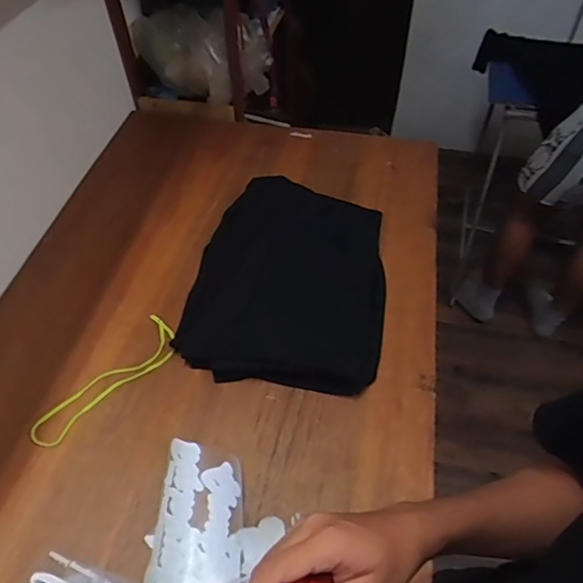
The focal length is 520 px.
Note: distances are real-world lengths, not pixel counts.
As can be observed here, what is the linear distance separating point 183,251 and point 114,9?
0.703 metres

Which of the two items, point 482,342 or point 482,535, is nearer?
point 482,535

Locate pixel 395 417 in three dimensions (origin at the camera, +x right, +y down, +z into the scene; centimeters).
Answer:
(18.5, 22.3, 91.7)

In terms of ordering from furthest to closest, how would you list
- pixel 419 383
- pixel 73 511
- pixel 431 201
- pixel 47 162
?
pixel 47 162
pixel 431 201
pixel 419 383
pixel 73 511

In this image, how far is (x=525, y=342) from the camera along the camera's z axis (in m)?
2.004

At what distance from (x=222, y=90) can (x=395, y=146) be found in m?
0.502

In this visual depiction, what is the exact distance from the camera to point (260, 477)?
2.791 ft

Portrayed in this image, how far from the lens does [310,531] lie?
34.6cm

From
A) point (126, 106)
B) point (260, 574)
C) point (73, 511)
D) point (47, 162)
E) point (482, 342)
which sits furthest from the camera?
point (482, 342)

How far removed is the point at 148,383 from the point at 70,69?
1018 millimetres

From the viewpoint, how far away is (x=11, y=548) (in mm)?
784

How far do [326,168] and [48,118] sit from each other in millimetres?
885

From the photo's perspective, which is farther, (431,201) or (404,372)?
(431,201)

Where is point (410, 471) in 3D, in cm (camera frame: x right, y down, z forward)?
(19.8, 29.9, 85.9)

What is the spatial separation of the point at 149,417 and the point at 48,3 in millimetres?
1119

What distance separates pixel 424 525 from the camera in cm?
38.0

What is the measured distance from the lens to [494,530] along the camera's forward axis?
41.5 centimetres

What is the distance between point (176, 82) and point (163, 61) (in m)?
0.068

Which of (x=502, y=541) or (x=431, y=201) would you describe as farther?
(x=431, y=201)

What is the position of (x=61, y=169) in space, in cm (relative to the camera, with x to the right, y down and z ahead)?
(-75.1, -39.8, 169.1)

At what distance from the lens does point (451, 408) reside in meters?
1.801

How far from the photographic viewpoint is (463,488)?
1620 millimetres

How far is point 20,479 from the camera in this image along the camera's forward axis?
0.846 meters
